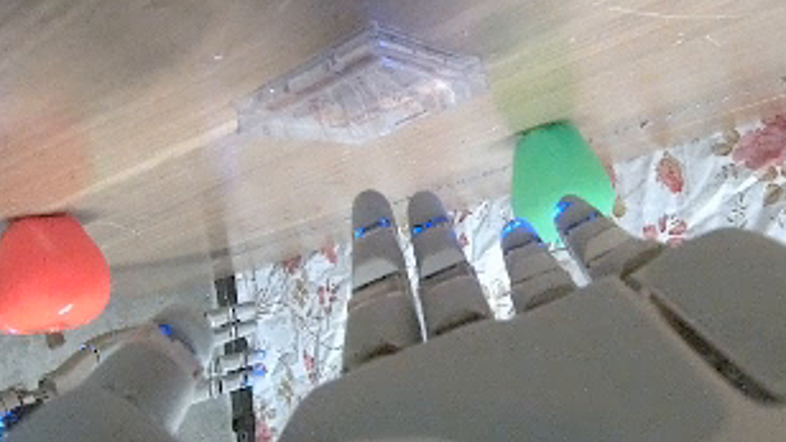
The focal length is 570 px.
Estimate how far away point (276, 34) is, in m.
0.167
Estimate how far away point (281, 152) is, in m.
0.298
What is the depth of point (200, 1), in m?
0.139
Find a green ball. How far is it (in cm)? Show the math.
Pixel: (555, 164)
Opposite edges: (514, 201), (594, 156)
Size in pixels = sqrt((594 - 514)^2 + (201 - 156)^2) = 92 px
True size: about 6.1 cm
Depth = focal length * true size / size in pixels = 570 * 6.1 / 92 = 37.8 cm
